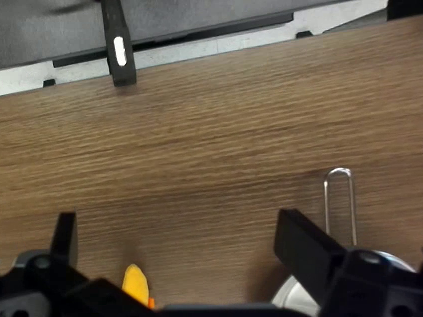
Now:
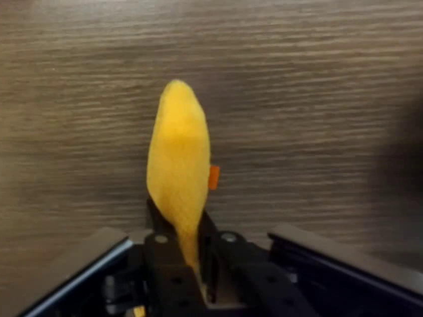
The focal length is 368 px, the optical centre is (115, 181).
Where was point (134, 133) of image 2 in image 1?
hidden
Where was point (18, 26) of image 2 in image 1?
hidden
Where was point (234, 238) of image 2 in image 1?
on the gripper
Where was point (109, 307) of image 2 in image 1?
on the gripper
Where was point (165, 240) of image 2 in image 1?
on the gripper
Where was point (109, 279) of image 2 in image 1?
on the gripper
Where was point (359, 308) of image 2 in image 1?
on the gripper
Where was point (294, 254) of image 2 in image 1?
on the gripper
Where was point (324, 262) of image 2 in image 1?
on the gripper
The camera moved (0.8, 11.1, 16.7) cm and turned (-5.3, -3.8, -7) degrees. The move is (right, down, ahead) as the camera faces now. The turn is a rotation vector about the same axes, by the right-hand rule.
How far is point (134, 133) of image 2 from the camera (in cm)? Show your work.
In image 1: hidden, so can't triangulate
Estimated depth ~ 18.5 cm
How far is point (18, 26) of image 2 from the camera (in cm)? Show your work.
In image 1: hidden, so can't triangulate
Estimated depth ~ 17.7 cm
